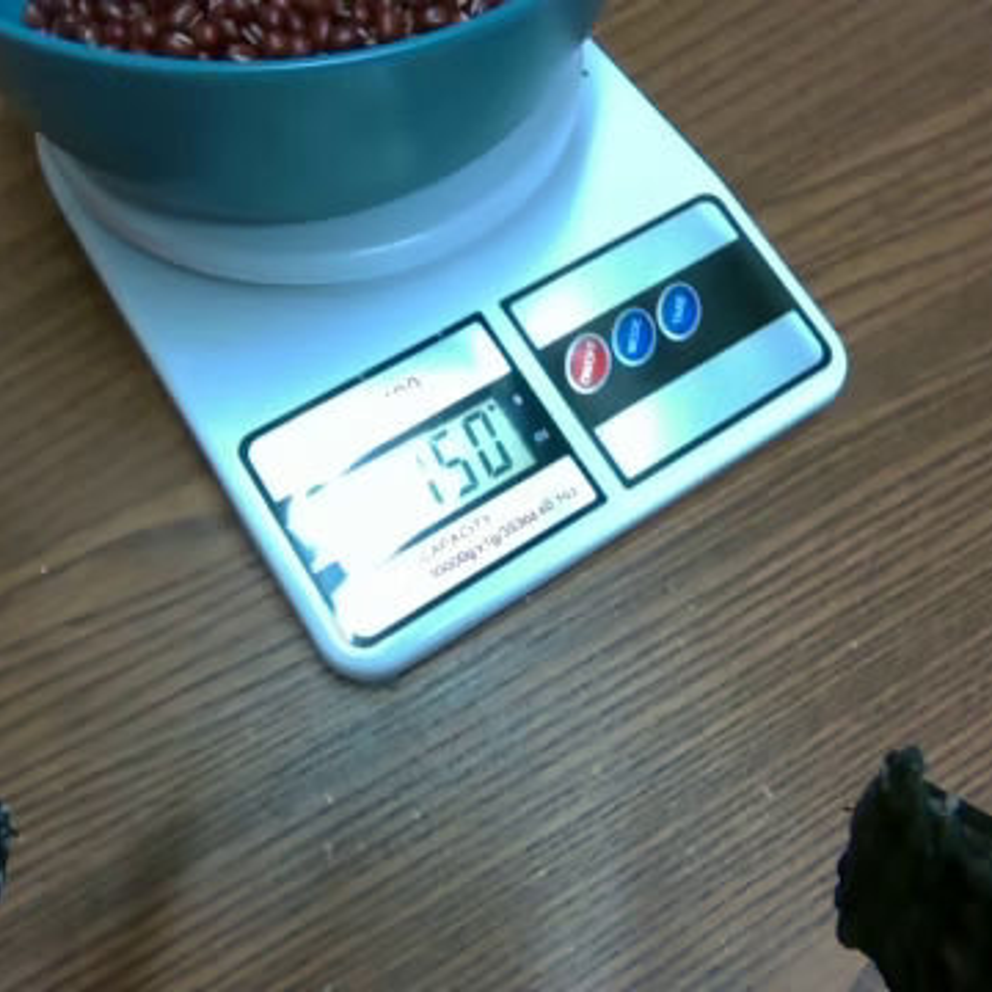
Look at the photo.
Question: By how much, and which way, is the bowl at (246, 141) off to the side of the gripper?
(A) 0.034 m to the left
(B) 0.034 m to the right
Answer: (A)

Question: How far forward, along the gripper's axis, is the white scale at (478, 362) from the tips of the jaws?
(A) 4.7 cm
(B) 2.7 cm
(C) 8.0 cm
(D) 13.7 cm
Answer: (D)

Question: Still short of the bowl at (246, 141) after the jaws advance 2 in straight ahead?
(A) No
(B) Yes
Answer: (B)

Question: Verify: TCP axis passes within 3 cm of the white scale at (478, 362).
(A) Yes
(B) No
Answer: (A)

